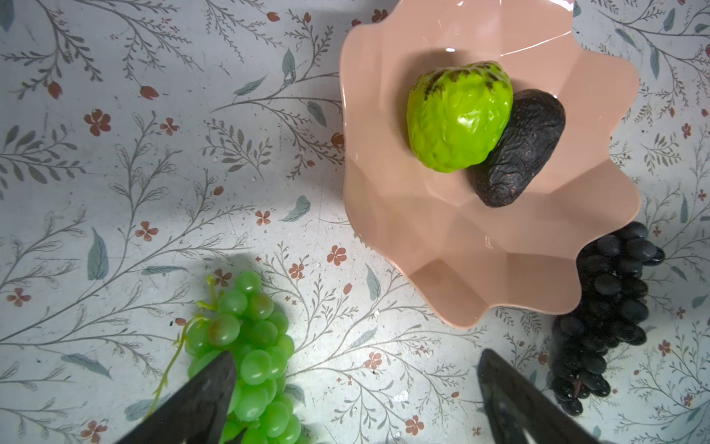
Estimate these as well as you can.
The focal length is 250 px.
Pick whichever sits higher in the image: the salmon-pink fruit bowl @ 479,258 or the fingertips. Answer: The salmon-pink fruit bowl @ 479,258
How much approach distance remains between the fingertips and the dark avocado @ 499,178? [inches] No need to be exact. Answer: 5
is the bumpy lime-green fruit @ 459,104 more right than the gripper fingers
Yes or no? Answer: Yes
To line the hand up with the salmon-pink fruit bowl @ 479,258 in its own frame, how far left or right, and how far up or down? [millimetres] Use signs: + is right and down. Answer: +108, +35
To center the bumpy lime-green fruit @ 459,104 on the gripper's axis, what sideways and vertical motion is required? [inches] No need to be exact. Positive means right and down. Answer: +3, -3
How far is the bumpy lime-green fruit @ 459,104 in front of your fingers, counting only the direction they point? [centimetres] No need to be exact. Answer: 11
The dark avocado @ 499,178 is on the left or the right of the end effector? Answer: right
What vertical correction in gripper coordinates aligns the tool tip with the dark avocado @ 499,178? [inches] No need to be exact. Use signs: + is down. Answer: -1
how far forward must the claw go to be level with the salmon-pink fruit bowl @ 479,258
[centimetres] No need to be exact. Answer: 12
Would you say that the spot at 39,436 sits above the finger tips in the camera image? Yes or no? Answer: No
